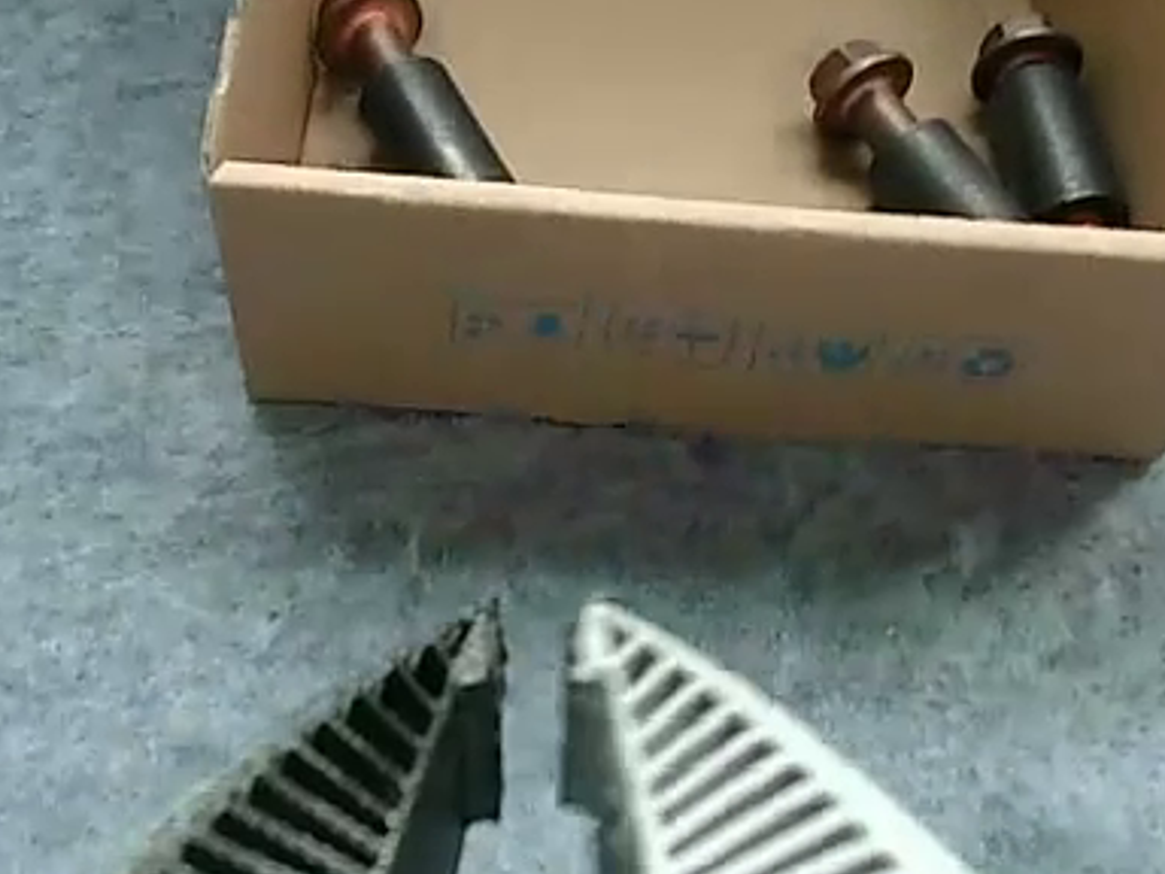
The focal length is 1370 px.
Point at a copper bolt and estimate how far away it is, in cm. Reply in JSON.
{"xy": [368, 19], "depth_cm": 24.5}
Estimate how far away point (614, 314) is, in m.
0.197
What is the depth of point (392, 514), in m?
0.210
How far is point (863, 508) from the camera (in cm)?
21.8
